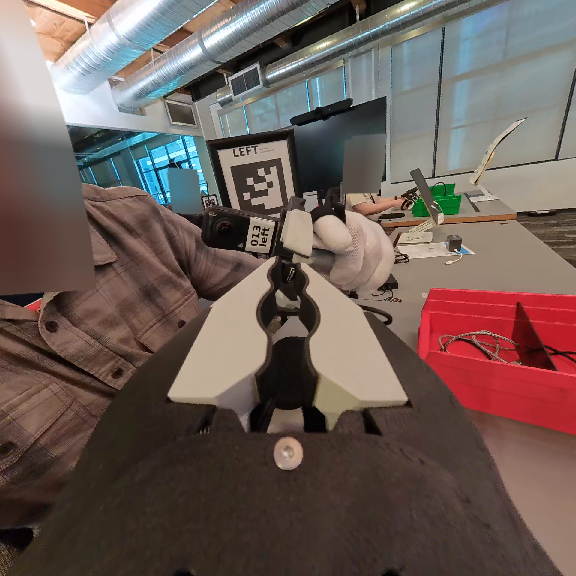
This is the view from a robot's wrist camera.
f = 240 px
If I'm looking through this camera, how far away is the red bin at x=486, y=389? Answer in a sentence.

From the viewpoint of this photo, the red bin at x=486, y=389 is 324 mm away.

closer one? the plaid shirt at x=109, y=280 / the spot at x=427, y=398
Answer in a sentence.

Between the spot at x=427, y=398 and the plaid shirt at x=109, y=280, the nearer to the camera turns out to be the spot at x=427, y=398.

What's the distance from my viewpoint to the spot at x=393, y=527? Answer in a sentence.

Seen from the camera, the spot at x=393, y=527 lies at a depth of 41 mm.

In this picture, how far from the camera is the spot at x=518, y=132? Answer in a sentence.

The picture puts the spot at x=518, y=132 at a depth of 3586 mm.

